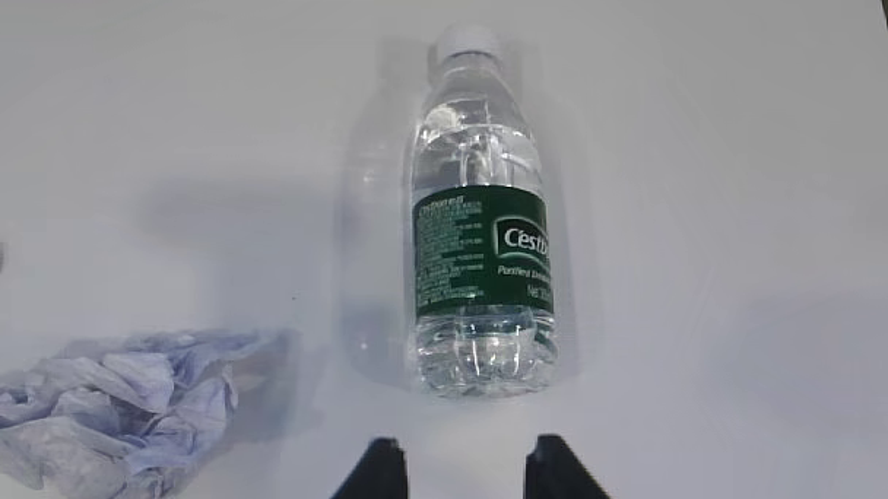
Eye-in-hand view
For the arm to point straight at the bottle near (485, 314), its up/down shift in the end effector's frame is 5 centimeters down.
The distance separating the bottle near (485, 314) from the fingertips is 17 centimeters.
